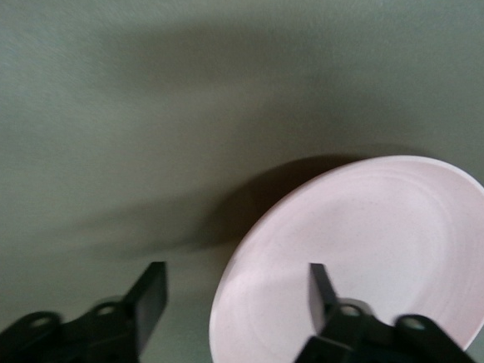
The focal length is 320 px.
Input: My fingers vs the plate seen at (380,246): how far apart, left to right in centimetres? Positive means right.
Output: 9.2
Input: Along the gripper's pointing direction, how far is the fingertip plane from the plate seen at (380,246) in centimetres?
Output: 5.0
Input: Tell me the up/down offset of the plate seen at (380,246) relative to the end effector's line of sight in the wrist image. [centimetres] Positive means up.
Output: 0.5
